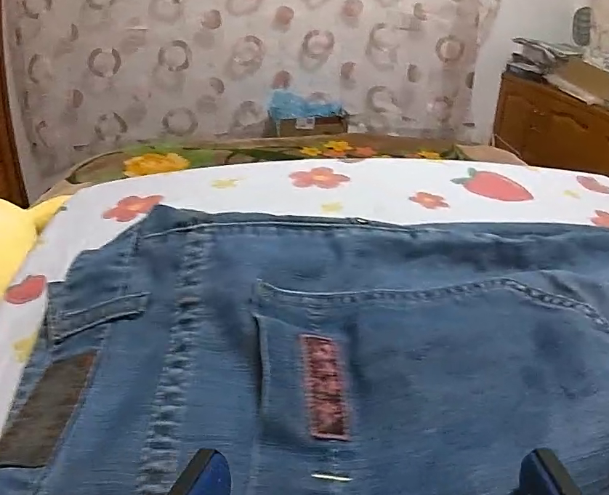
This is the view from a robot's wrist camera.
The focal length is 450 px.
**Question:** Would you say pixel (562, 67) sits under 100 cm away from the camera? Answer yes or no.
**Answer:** No

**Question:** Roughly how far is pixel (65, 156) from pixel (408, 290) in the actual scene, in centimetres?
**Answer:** 208.5 cm

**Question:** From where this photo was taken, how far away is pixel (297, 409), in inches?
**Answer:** 5.7 in

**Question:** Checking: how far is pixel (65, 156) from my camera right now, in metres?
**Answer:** 1.859 m

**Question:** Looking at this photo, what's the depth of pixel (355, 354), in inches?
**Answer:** 6.6 in

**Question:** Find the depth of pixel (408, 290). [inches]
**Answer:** 8.0 in

